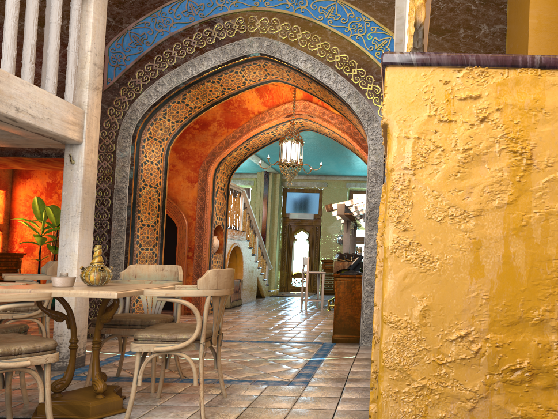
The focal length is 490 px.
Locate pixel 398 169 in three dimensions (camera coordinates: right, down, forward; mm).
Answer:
(397, -137, 1626)

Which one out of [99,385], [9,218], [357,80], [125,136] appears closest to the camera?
[99,385]

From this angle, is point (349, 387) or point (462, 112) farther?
point (349, 387)

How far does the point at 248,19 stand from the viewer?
8.12m

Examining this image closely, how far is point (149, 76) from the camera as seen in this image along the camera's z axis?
27.4 ft

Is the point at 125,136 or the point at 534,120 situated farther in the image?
the point at 125,136

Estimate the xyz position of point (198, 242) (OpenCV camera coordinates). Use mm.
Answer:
(-1665, 742, 11299)

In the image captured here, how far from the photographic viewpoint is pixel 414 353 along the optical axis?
154 centimetres

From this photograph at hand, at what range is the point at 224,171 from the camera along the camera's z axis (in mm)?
11980

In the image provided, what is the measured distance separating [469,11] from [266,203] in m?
12.0

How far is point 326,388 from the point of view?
4.72 meters

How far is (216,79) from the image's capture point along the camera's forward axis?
8473mm

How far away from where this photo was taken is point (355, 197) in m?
18.5

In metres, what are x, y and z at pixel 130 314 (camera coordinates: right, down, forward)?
(-1.44, 1.06, 5.33)

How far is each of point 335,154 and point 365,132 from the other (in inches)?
292

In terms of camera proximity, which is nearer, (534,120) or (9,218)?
(534,120)

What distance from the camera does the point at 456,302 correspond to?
5.03 ft

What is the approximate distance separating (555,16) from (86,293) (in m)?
5.97

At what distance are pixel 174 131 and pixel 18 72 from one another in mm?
2319

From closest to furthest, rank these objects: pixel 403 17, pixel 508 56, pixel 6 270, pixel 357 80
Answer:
pixel 508 56, pixel 403 17, pixel 357 80, pixel 6 270

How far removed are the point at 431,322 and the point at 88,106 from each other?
215 inches

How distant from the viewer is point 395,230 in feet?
5.27

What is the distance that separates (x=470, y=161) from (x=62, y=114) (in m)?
5.09
